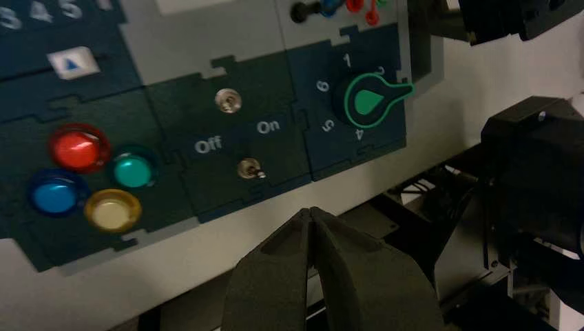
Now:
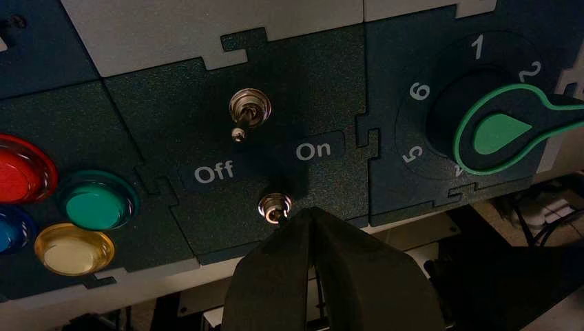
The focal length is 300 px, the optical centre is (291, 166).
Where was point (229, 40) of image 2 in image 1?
[215, 62]
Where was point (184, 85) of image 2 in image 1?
[190, 89]
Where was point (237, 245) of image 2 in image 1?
[226, 203]
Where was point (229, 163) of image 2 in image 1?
[218, 137]
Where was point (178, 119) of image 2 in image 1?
[187, 110]
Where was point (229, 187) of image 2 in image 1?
[218, 154]
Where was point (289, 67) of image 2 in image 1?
[248, 76]
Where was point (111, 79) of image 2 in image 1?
[149, 87]
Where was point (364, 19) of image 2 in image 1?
[285, 49]
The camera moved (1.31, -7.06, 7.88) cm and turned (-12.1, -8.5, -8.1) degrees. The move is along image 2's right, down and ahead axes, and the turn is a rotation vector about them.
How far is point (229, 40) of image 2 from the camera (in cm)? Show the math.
In image 1: (215, 62)
Lens distortion: small
With the camera's turn undone = (215, 62) rotated by (12.1, 8.5, 8.1) degrees = (277, -20)
Parallax in y = -20 - 40 = -60 px
Pixels from centre = -20 - 166 = -186 px
Depth = (focal length · move down - pixels from centre · move ahead) / parallax = (300 · (-7.06) - (-186) · 7.88) / (-60) = (-2118 - (-1465.68)) / (-60) = -652.32 / (-60) = 10.9 cm
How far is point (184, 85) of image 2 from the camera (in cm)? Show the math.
In image 1: (190, 89)
Lens distortion: small
With the camera's turn undone = (190, 89) rotated by (12.1, 8.5, 8.1) degrees = (248, 9)
Parallax in y = 9 - 85 = -76 px
Pixels from centre = 9 - 166 = -157 px
Depth = (focal length · move down - pixels from centre · move ahead) / parallax = (300 · (-7.06) - (-157) · 7.88) / (-76) = (-2118 - (-1237.16)) / (-76) = -880.84 / (-76) = 11.6 cm
